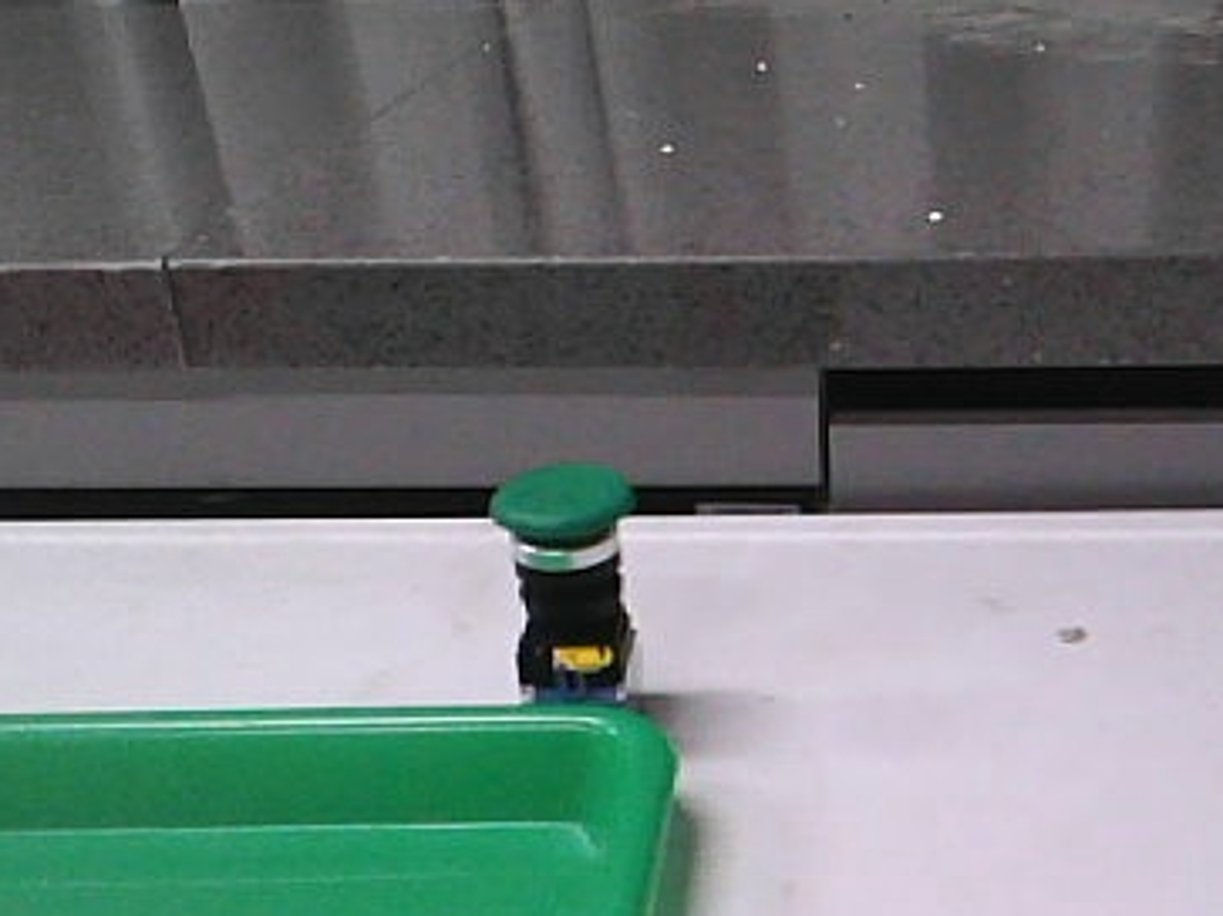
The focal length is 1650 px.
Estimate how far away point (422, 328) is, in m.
0.578
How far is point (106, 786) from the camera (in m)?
0.445
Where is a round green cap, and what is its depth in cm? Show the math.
Pixel: (564, 503)
Endpoints: (493, 505), (631, 505)
Size in pixels = 631 − 493 = 138 px
Real size ≈ 3.7 cm
Distance from the camera = focal length × real size ÷ size in pixels = 1650 × 3.7 ÷ 138 = 44.2 cm
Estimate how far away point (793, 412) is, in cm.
59.9
